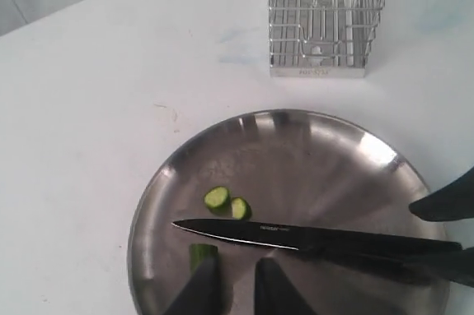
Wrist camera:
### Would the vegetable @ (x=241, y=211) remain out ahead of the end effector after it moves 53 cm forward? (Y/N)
N

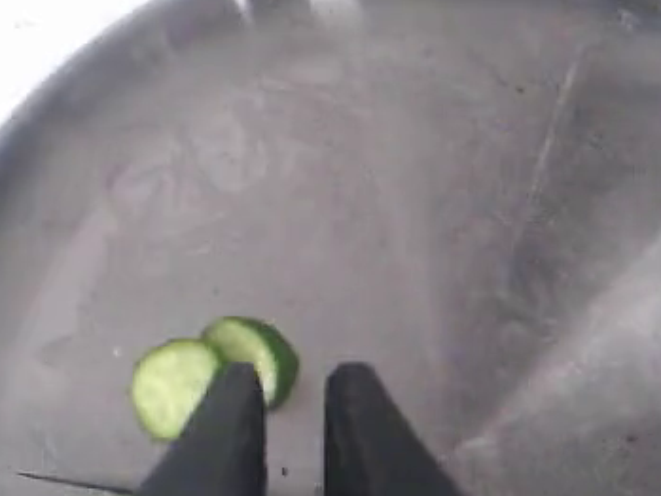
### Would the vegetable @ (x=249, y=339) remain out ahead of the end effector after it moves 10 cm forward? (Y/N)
N

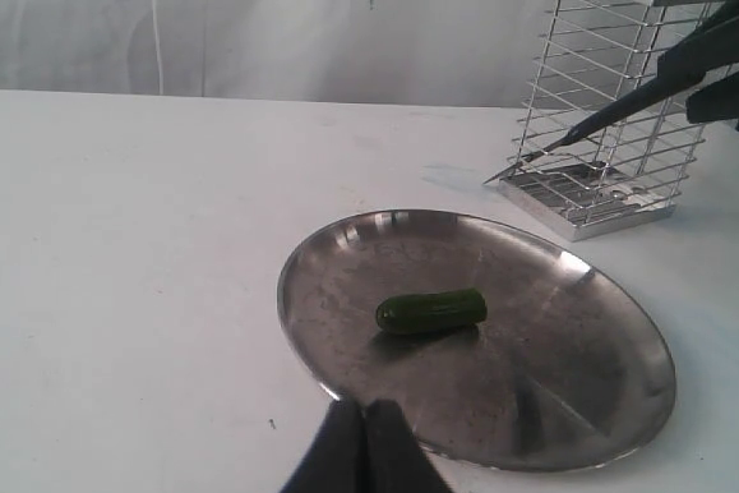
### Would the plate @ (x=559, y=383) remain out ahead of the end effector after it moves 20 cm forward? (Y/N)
Y

